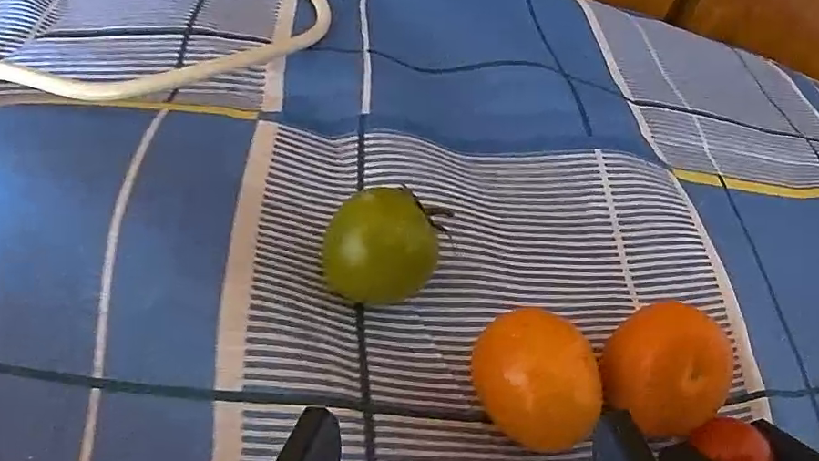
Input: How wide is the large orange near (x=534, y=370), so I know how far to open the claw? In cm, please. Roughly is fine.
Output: about 3 cm
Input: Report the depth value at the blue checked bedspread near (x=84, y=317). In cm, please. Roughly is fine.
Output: about 13 cm
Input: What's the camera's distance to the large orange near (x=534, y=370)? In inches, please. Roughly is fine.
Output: about 5 in
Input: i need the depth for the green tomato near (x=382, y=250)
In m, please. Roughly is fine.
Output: about 0.15 m
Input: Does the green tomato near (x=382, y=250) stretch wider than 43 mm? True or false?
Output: false
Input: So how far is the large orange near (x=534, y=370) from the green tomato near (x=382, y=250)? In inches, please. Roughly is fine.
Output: about 2 in
